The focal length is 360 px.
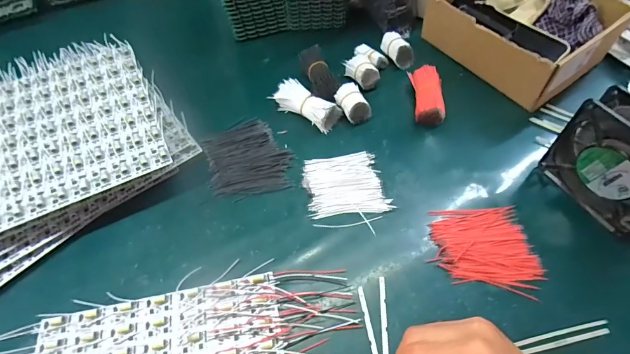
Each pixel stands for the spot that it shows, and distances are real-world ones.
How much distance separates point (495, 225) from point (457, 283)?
81 millimetres

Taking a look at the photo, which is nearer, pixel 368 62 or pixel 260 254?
pixel 260 254

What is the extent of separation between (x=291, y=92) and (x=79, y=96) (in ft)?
0.920

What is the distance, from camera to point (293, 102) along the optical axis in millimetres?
513

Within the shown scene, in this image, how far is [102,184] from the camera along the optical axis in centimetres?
40.5

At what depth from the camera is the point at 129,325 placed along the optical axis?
37.3 cm

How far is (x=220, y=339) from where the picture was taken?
0.362 metres

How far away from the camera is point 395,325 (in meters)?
0.361

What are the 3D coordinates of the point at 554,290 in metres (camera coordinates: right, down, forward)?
(0.305, 0.145, 0.461)

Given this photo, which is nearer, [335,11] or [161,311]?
[161,311]

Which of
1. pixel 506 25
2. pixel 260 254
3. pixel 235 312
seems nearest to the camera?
pixel 235 312

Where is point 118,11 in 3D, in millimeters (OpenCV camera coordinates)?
(-402, -339, 742)

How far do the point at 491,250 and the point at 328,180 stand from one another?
198mm

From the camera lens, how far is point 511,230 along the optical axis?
394 millimetres

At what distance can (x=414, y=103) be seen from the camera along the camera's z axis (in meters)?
0.518

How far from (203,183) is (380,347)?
282 millimetres

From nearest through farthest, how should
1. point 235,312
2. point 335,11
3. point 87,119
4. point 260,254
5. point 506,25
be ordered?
1. point 235,312
2. point 260,254
3. point 87,119
4. point 506,25
5. point 335,11

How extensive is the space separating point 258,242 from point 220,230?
0.051m

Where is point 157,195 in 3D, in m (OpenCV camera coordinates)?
(-0.201, 0.024, 0.464)

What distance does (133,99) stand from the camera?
470 mm

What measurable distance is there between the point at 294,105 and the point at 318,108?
0.044m

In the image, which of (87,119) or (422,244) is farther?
(87,119)

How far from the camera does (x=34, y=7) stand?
66.6 centimetres
